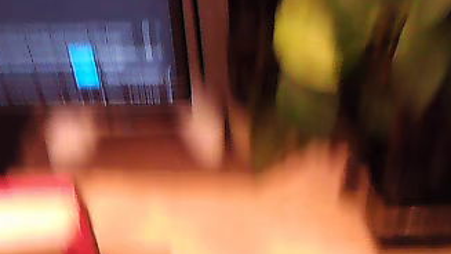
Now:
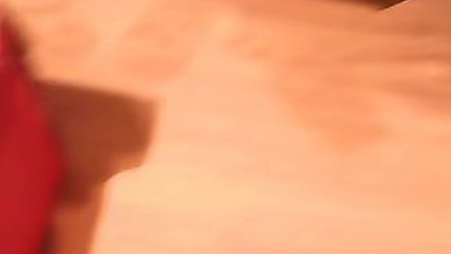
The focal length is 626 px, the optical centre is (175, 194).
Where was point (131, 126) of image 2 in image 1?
out of view
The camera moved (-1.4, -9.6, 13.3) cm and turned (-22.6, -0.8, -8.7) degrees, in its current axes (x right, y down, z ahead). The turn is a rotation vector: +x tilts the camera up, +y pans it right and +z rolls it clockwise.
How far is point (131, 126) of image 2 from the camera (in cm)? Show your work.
Match in image 1: out of view, so can't triangulate
Depth by eye ≈ 31.5 cm
